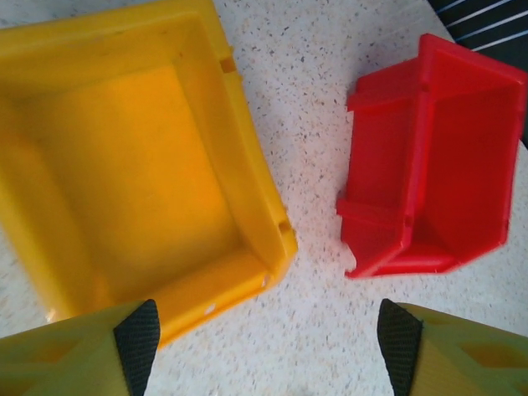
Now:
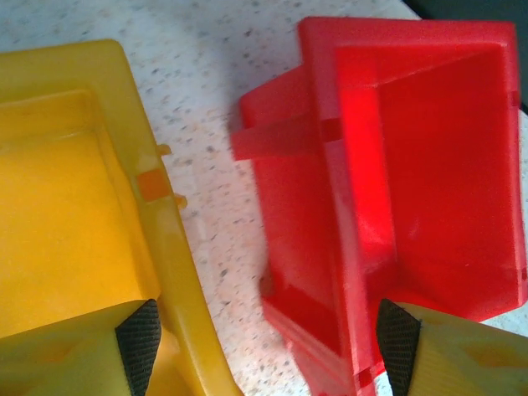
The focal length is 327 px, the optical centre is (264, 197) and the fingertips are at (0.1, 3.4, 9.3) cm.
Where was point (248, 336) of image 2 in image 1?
[322, 223]
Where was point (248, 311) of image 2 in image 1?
[327, 208]
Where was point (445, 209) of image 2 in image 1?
[461, 185]
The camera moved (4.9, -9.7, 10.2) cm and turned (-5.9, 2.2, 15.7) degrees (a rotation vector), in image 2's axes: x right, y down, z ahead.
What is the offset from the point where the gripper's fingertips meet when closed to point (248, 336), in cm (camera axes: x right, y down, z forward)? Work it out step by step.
Match in image 1: (322, 223)
Lens distortion: small
Without the rotation = (322, 223) rotated by (5.9, -2.2, -15.7) degrees = (310, 175)
Disparity in y = 175 - 336 = -161 px
Pixels from centre = 175 - 197 = -22 px
Depth = (focal length * move down - pixels from centre * move ahead) / disparity = (327 * (-9.7) - (-22) * 10.2) / (-161) = (-3171.9 - (-224.4)) / (-161) = -2947.5 / (-161) = 18.3 cm
Right of the camera = (x - centre x) * depth / focal length = (248 - 264) * 18.3 / 327 = -0.9 cm
Down from the camera = (y - centre y) * depth / focal length = (336 - 197) * 18.3 / 327 = 7.8 cm
Offset = (right, down, depth) - fingertips = (-0.9, 7.8, 18.3) - (0.1, 3.4, 9.3) = (-1.0, 4.4, 9.0) cm
Between the fingers? no
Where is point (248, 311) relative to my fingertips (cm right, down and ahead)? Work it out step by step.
Match in image 1: (327, 208)
Lens distortion: small
Without the rotation = (327, 208) rotated by (5.9, -2.2, -15.7) degrees = (310, 159)
Disparity in y = 159 - 311 = -152 px
Pixels from centre = 159 - 197 = -38 px
Depth = (focal length * move down - pixels from centre * move ahead) / disparity = (327 * (-9.7) - (-38) * 10.2) / (-152) = (-3171.9 - (-387.6)) / (-152) = -2784.3 / (-152) = 18.3 cm
Right of the camera = (x - centre x) * depth / focal length = (248 - 264) * 18.3 / 327 = -0.9 cm
Down from the camera = (y - centre y) * depth / focal length = (311 - 197) * 18.3 / 327 = 6.4 cm
Offset = (right, down, depth) - fingertips = (-0.9, 6.4, 18.3) - (0.1, 3.4, 9.3) = (-1.0, 3.0, 9.0) cm
Between the fingers? no
